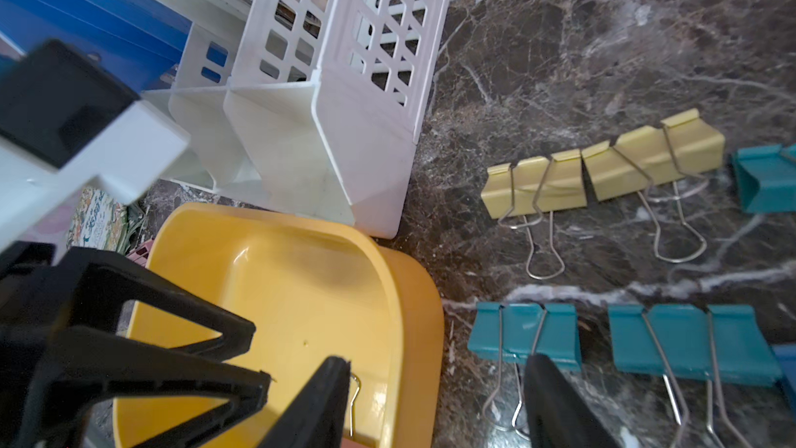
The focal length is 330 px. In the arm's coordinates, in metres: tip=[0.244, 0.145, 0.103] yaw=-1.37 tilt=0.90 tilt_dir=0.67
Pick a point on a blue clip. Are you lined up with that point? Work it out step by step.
Blue clip: pixel (557, 344)
Going straight down, the gripper lands at: (509, 348)
Gap right in the picture: about 0.021 m
Gap up in the picture: about 0.003 m
Picture right, in the arm's axes = (cos(yaw), sin(yaw)) = (cos(-1.37), sin(-1.37)) = (0.199, -0.980)
Picture up, in the arm's axes = (-sin(yaw), cos(yaw)) = (0.980, 0.199)
Move = gap right * picture right + gap up * picture up = 0.021 * (0.199, -0.980) + 0.003 * (0.980, 0.199) = (0.007, -0.020) m
Goal = tip + move = (0.244, 0.145) + (0.007, -0.020) = (0.251, 0.125) m
Length of the move = sqrt(0.007^2 + (-0.020)^2) = 0.021 m
Lined up (within 0.02 m)? 0.021 >= 0.02, so no
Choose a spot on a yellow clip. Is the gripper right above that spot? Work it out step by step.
Yellow clip: pixel (697, 142)
Going straight down, the gripper lands at: (509, 348)
Gap right in the picture: about 0.085 m
Gap up in the picture: about 0.079 m
Picture right, in the arm's axes = (cos(yaw), sin(yaw)) = (cos(-1.37), sin(-1.37)) = (0.199, -0.980)
Picture up, in the arm's axes = (-sin(yaw), cos(yaw)) = (0.980, 0.199)
Move = gap right * picture right + gap up * picture up = 0.085 * (0.199, -0.980) + 0.079 * (0.980, 0.199) = (0.094, -0.068) m
Goal = tip + move = (0.244, 0.145) + (0.094, -0.068) = (0.338, 0.077) m
Length of the move = sqrt(0.094^2 + (-0.068)^2) = 0.116 m
Lined up (within 0.02 m)? 0.116 >= 0.02, so no
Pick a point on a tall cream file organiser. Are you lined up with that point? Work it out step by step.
Tall cream file organiser: pixel (246, 102)
Going straight down, the gripper lands at: (509, 348)
Gap right in the picture: about -0.139 m
Gap up in the picture: about 0.129 m
Picture right, in the arm's axes = (cos(yaw), sin(yaw)) = (cos(-1.37), sin(-1.37)) = (0.199, -0.980)
Picture up, in the arm's axes = (-sin(yaw), cos(yaw)) = (0.980, 0.199)
Move = gap right * picture right + gap up * picture up = -0.139 * (0.199, -0.980) + 0.129 * (0.980, 0.199) = (0.099, 0.162) m
Goal = tip + move = (0.244, 0.145) + (0.099, 0.162) = (0.343, 0.307) m
Length of the move = sqrt(0.099^2 + 0.162^2) = 0.190 m
Lined up (within 0.02 m)? 0.190 >= 0.02, so no
